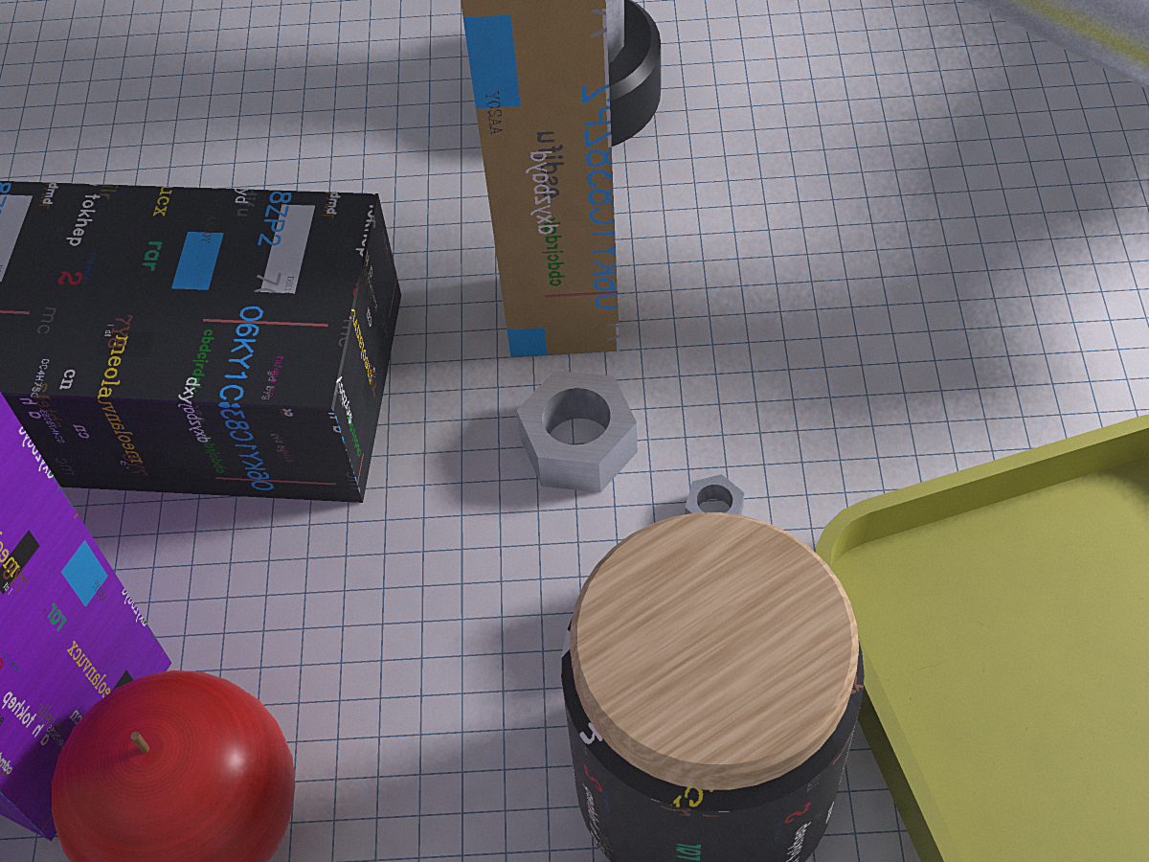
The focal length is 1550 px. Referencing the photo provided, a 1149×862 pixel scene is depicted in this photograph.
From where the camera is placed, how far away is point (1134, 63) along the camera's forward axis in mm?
501

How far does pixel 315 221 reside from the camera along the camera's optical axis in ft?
1.860

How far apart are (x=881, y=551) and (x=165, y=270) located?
0.902 feet

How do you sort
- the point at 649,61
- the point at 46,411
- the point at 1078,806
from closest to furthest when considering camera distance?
the point at 1078,806 → the point at 46,411 → the point at 649,61

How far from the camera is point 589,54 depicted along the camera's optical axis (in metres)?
0.475

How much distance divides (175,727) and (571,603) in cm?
14.9

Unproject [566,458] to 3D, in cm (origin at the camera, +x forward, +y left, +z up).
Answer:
(55.6, 0.3, -1.0)

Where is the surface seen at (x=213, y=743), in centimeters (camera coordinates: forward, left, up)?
(45.7, 10.7, -9.2)

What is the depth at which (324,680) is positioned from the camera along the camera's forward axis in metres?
0.535

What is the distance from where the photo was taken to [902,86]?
0.676m

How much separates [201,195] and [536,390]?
5.68 inches

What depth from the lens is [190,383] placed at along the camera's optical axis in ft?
1.738

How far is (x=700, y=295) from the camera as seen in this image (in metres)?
0.619

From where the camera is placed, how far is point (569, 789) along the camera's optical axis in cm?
51.0

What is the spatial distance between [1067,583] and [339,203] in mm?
294

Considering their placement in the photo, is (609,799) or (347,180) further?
(347,180)

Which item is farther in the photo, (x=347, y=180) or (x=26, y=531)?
(x=347, y=180)
